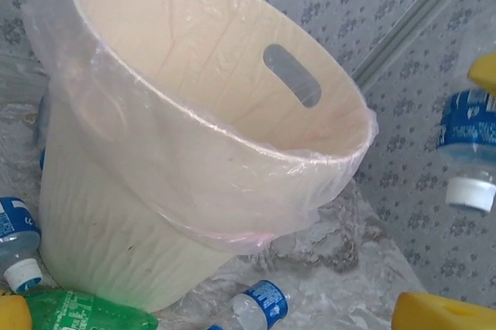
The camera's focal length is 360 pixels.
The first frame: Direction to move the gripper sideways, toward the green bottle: left.
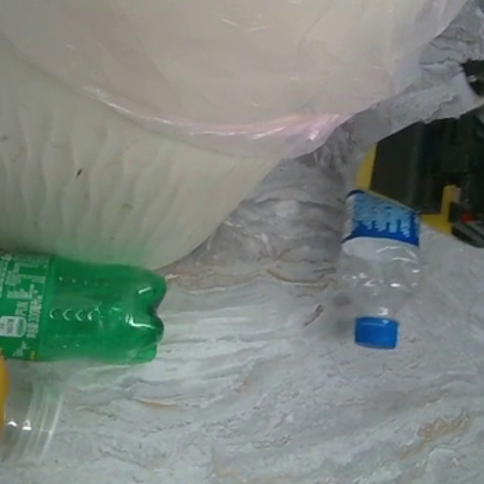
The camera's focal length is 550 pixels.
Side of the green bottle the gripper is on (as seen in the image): right
